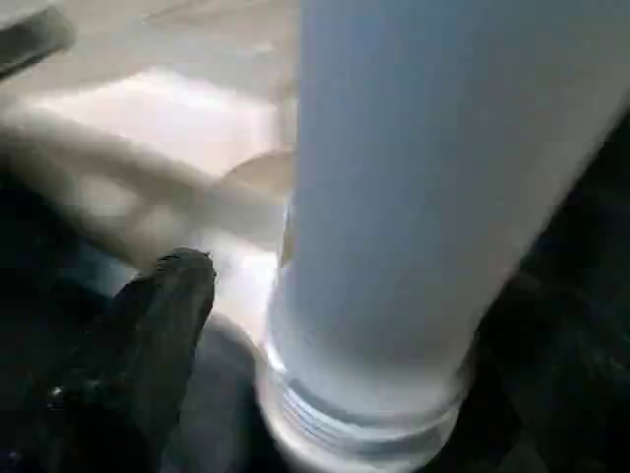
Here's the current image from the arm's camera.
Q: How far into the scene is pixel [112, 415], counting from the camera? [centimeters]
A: 5.5 cm
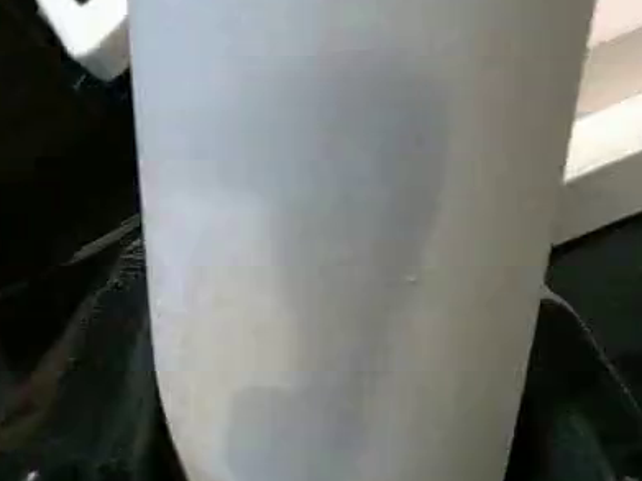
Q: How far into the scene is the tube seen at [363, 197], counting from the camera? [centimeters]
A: 5.5 cm
